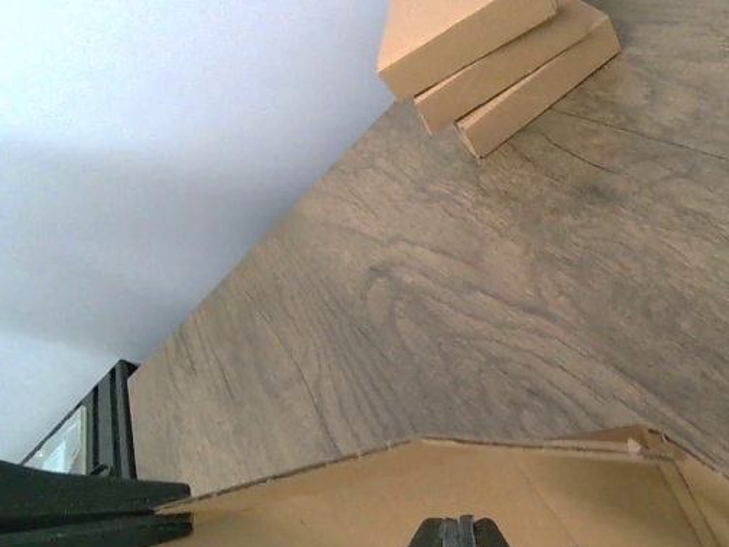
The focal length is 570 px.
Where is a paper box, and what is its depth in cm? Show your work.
Location: (498, 71)
Endpoints: (497, 49), (517, 80)
Size in the image = √((517 - 497)² + (80 - 49)²) = 37 px
Physical size ≈ 2.6 cm
Depth = focal length · physical size / size in the image = 570 · 2.6 / 37 = 40.1 cm
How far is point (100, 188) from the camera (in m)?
0.58
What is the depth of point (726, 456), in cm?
23.8
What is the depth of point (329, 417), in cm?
39.8
